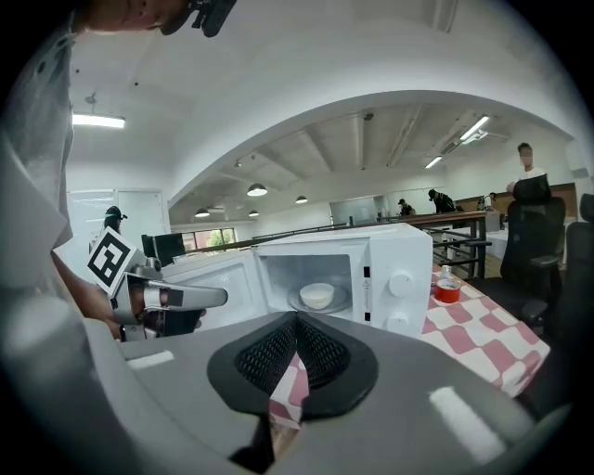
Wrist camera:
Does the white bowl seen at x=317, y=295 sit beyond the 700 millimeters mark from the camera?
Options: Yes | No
No
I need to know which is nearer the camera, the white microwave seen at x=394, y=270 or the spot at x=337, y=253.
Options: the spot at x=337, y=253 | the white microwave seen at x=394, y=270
the white microwave seen at x=394, y=270
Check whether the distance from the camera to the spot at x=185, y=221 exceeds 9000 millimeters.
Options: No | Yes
No
